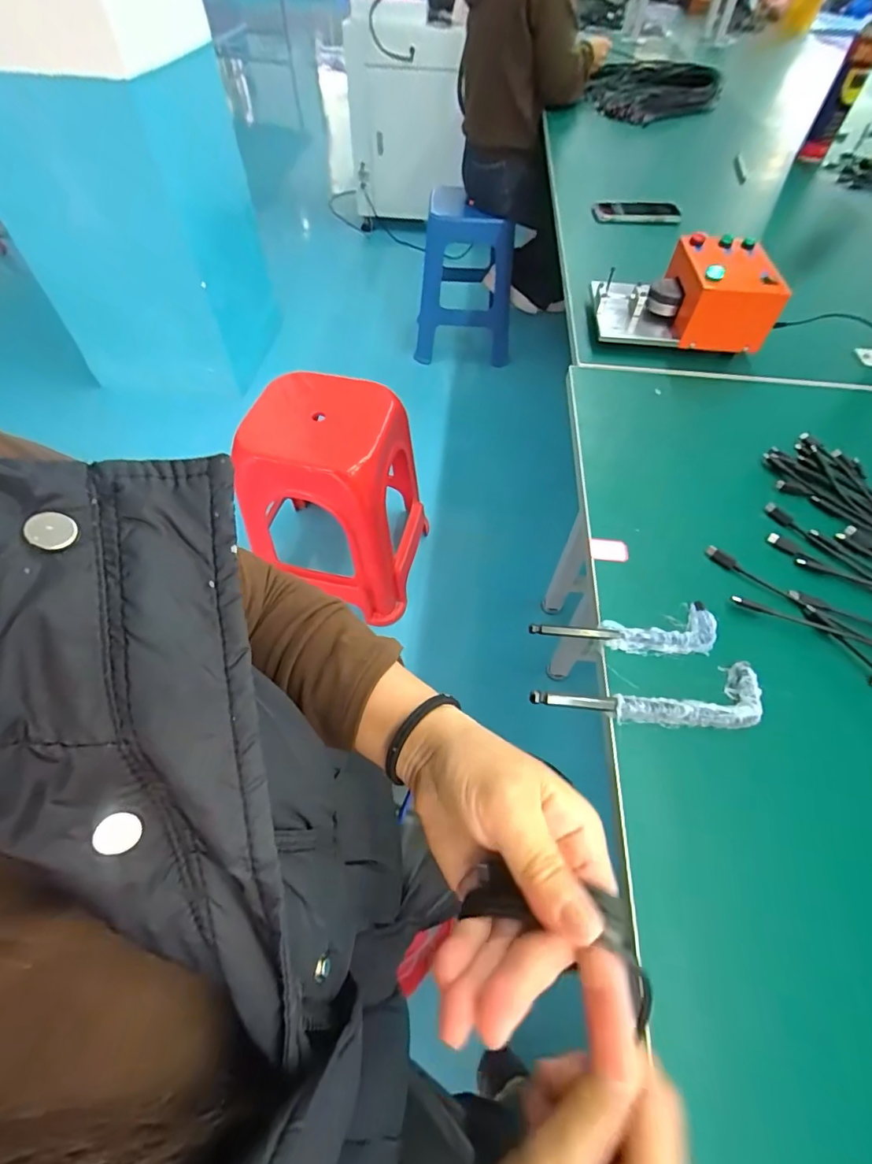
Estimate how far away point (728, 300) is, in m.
0.597
